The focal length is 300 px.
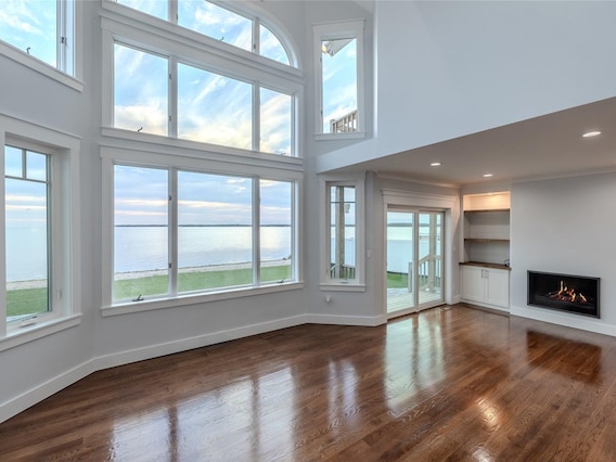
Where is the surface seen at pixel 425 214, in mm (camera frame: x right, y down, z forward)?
(2311, -328, 5795)

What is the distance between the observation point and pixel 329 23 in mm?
4957

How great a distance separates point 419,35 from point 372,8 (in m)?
2.16

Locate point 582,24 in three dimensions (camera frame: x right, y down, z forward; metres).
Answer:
(1.99, -1.49, 2.11)

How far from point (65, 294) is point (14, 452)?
55.3 inches

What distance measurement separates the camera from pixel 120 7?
3.49m

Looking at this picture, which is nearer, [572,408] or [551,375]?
[572,408]

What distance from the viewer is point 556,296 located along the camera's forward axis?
194 inches

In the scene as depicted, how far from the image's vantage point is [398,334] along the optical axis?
14.5 ft

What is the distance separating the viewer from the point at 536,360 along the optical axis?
348cm

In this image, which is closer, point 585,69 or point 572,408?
point 585,69

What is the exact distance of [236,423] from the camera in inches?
95.9

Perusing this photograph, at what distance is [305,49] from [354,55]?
2.71 ft

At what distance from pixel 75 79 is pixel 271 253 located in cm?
308

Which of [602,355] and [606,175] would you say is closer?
[602,355]

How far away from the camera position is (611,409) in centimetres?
249

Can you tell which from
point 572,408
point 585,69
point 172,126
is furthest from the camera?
point 172,126

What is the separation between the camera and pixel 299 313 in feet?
16.2

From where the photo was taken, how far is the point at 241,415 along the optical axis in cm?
253

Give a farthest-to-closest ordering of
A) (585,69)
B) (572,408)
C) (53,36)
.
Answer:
(53,36) → (572,408) → (585,69)

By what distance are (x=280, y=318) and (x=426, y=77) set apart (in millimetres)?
3805

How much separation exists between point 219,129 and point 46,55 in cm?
185

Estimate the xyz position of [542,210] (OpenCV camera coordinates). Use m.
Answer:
(4.06, -0.35, 5.05)
